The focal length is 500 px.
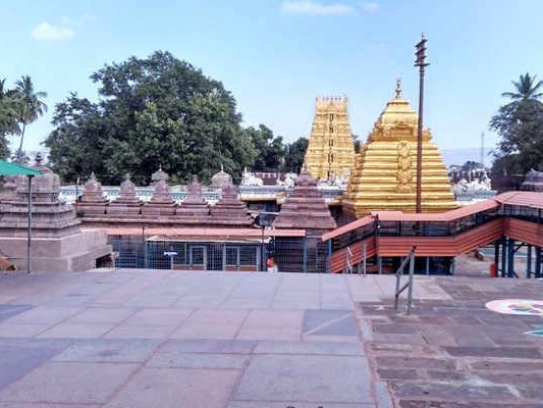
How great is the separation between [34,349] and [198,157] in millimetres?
32982

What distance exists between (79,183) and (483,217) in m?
32.2

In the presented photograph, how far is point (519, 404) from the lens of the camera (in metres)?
4.37

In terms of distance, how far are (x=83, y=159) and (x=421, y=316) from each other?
127ft

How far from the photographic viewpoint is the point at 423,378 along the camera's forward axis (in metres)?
4.97

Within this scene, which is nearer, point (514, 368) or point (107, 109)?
point (514, 368)

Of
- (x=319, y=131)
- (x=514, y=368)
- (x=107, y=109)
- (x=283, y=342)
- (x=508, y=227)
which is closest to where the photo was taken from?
(x=514, y=368)

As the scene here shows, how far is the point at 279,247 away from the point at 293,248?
567mm

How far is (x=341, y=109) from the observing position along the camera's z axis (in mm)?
57844

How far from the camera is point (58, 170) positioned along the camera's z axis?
1640 inches

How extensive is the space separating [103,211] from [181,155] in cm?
1229

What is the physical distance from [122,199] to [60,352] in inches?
878

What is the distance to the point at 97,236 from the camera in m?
13.1

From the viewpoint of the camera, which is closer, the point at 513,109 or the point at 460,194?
the point at 460,194

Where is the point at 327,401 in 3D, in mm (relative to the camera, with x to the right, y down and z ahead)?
(504, 1769, 4503)

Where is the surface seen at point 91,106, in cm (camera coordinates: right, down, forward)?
(-1486, -804, 4248)

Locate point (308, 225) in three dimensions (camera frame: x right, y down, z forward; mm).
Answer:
(1581, 940, 21588)

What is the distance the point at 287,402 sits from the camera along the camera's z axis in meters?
4.51

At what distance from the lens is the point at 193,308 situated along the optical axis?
25.9 feet

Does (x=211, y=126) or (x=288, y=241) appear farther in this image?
(x=211, y=126)

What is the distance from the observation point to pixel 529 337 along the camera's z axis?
6.30 metres

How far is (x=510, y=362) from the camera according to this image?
5.39 metres

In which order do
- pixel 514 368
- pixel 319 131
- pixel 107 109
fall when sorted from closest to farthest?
1. pixel 514 368
2. pixel 107 109
3. pixel 319 131
